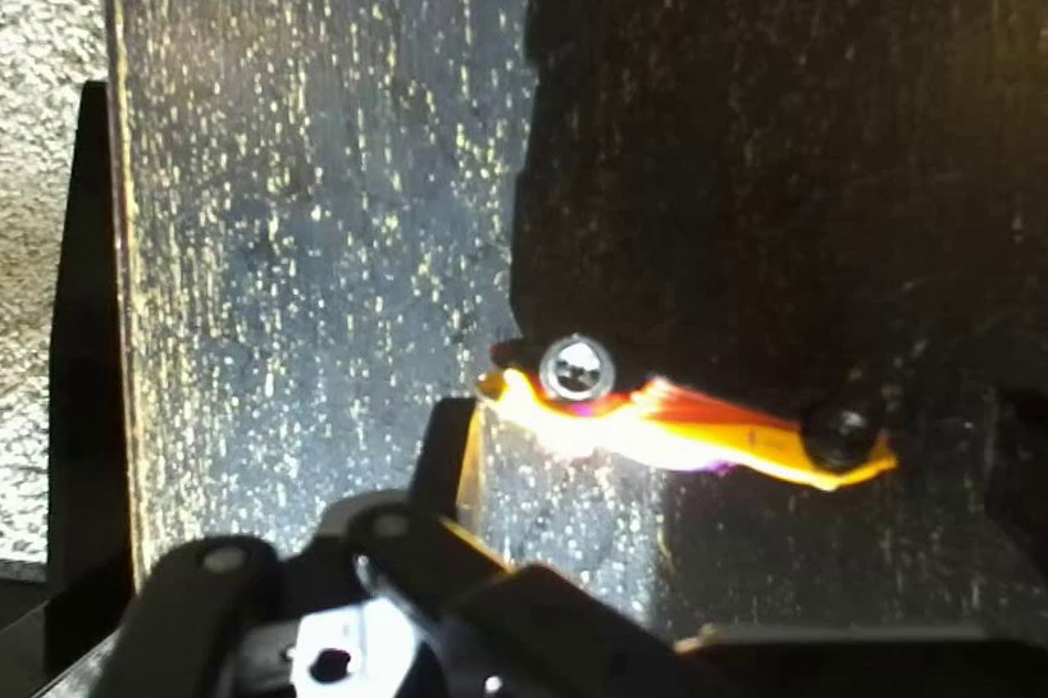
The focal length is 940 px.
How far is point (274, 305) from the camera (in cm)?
18.5
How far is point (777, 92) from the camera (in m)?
0.177
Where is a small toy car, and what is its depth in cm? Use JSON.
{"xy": [652, 420], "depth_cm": 17.8}
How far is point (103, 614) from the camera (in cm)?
44.8
